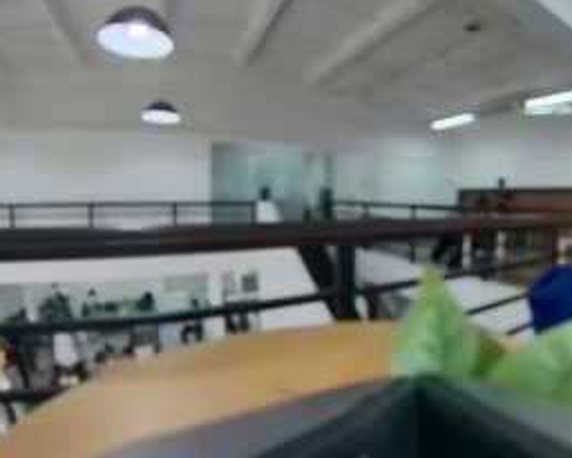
Tell me how far into the scene the surface at (392, 175) sits, measured from the camera. I'd estimate 7.38 m.
Tell me how far into the scene the surface at (170, 153) sits, measured from the camera. I'd estimate 6.17 m.
Tell me how far into the scene the surface at (356, 175) sits, measured from the camera. I'd estimate 7.34 m.
Tell me how far into the scene the surface at (298, 275) sits, measured from the camera. I'd estimate 4.42 m.
Tell me how far into the scene the surface at (224, 101) sits, measured from the camera. I'd estimate 6.33 m.
